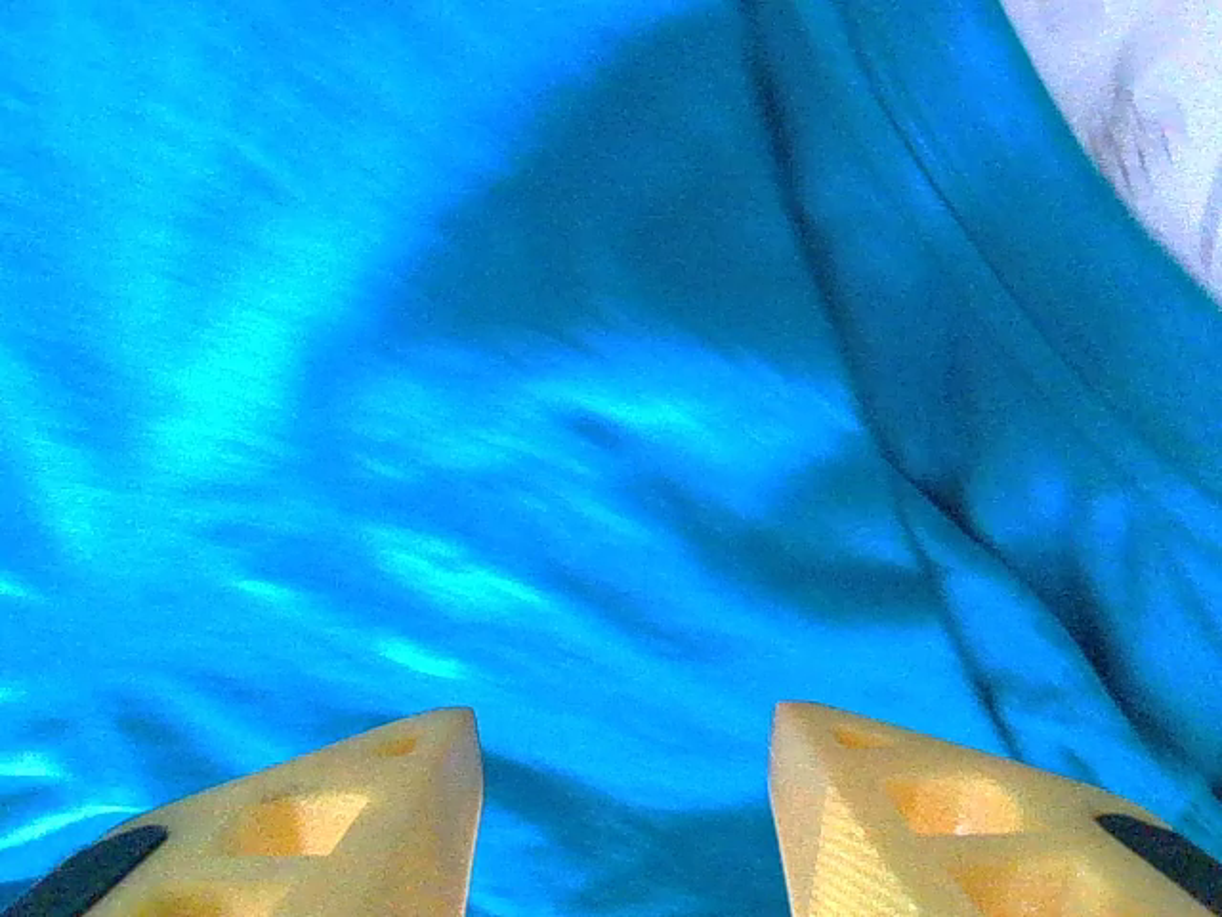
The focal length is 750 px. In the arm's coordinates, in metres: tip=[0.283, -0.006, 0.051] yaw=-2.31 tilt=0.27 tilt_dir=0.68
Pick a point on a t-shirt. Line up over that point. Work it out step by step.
T-shirt: at (573, 383)
Spot straight below the gripper: (680, 581)
Gap right in the picture ≈ -0.018 m
Gap up in the picture ≈ 0.034 m
Picture right, in the arm's axes = (cos(yaw), sin(yaw)) = (cos(-2.31), sin(-2.31)) = (-0.674, -0.739)
Picture up, in the arm's axes = (-sin(yaw), cos(yaw)) = (0.739, -0.674)
Move = gap right · picture right + gap up · picture up = -0.018 · (-0.674, -0.739) + 0.034 · (0.739, -0.674) = (0.037, -0.010) m
Target = tip + move = (0.283, -0.006) + (0.037, -0.010) = (0.320, -0.016) m
Length of the move = √(0.037² + (-0.010)²) = 0.038 m
Lined up to begin with (within 0.02 m)? 0.038 ≥ 0.02, so no
